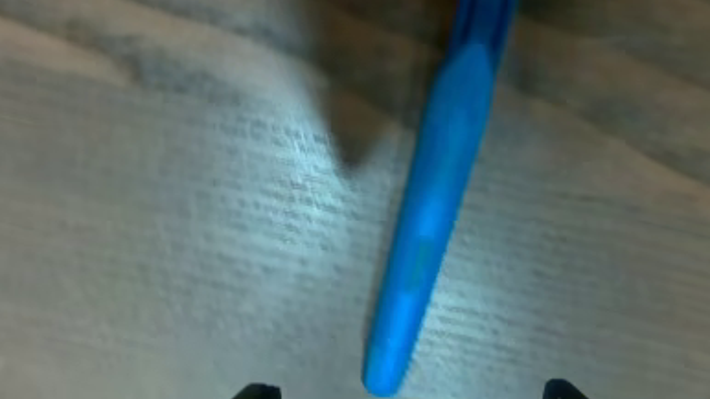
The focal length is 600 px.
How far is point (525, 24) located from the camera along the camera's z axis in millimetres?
109

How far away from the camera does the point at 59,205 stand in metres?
0.14

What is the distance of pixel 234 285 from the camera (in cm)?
14.6

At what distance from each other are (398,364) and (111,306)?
73mm

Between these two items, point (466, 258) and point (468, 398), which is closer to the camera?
point (466, 258)

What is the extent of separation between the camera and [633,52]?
0.11m

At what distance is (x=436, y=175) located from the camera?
4.18 inches

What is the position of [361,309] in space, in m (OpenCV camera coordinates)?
(0.002, 0.027, 0.146)

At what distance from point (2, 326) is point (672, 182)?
0.17 metres

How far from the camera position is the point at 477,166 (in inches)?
4.88

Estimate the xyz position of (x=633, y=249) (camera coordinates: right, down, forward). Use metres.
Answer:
(0.063, 0.011, 0.130)

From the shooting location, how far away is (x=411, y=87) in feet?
0.38

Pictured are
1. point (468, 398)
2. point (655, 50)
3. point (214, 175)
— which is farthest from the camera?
point (468, 398)

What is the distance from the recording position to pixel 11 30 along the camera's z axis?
0.392 feet

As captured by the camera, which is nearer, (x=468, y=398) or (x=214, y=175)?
(x=214, y=175)

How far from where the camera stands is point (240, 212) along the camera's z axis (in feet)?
0.44

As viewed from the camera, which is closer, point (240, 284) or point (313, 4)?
point (313, 4)

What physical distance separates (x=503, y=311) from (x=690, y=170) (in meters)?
0.05

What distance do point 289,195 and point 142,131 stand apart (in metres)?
0.03

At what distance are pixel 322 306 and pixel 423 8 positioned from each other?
2.92 inches

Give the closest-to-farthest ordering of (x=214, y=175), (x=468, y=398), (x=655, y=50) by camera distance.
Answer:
(x=655, y=50) < (x=214, y=175) < (x=468, y=398)

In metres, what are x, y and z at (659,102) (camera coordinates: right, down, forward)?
(0.060, -0.019, 0.113)

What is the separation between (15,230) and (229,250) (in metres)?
0.05
